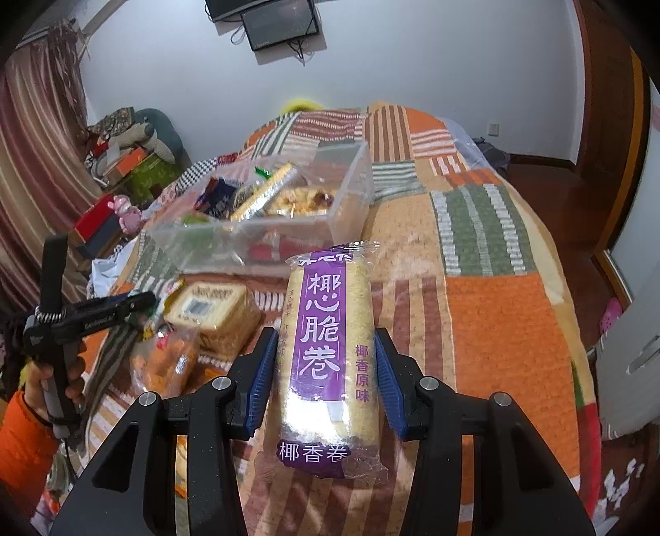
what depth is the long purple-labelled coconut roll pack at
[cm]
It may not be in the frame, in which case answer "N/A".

Approximately 10.1 centimeters.

